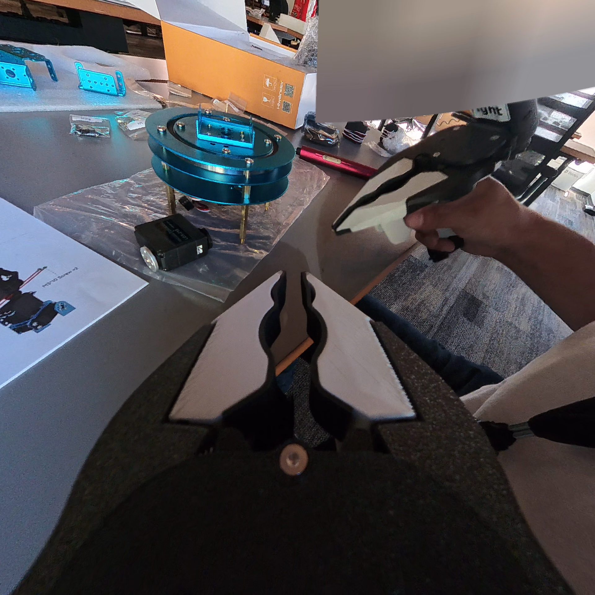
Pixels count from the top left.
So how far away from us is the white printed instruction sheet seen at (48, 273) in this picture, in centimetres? 17.4 centimetres or so.
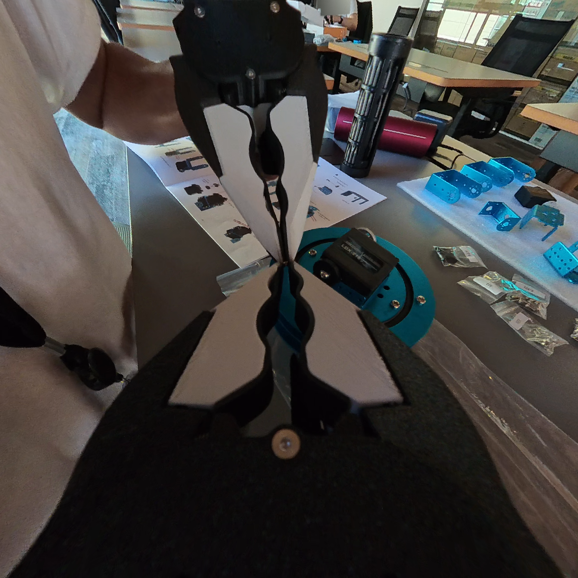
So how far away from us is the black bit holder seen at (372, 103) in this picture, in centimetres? 36.5 centimetres or so.
